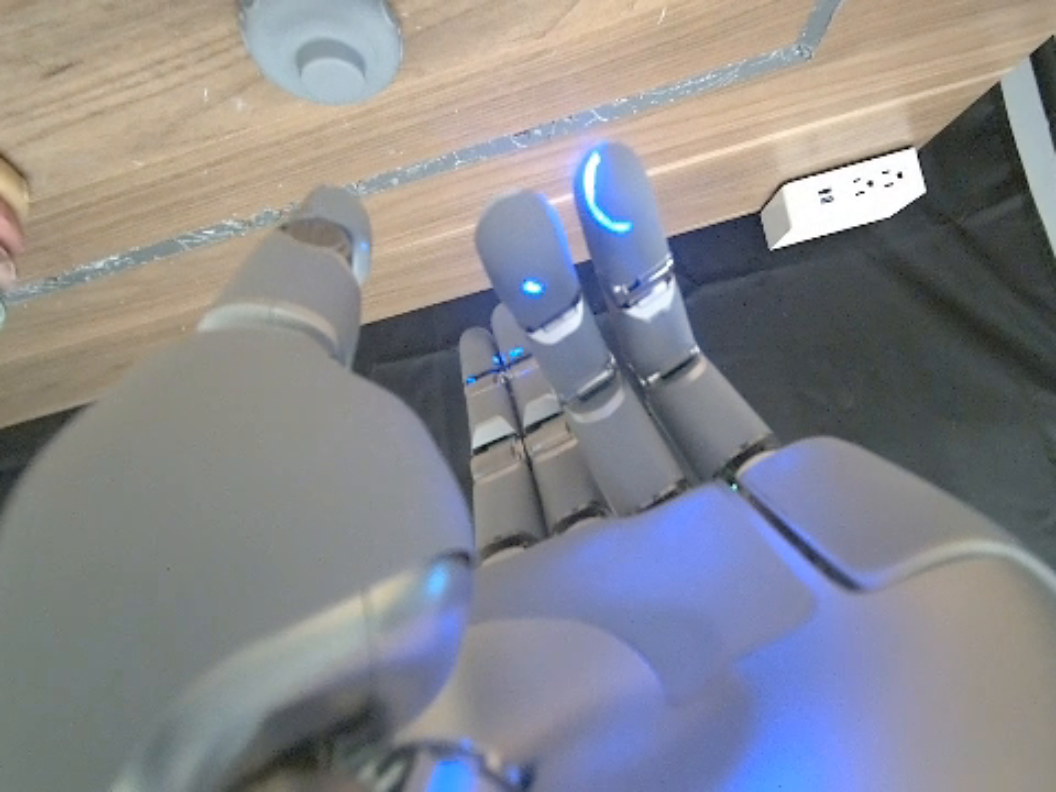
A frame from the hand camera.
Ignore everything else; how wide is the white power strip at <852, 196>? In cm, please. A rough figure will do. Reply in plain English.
The white power strip at <852, 196> has a width of 7 centimeters.

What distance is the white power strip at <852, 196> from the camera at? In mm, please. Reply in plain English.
From the viewpoint of this photo, the white power strip at <852, 196> is 504 millimeters away.

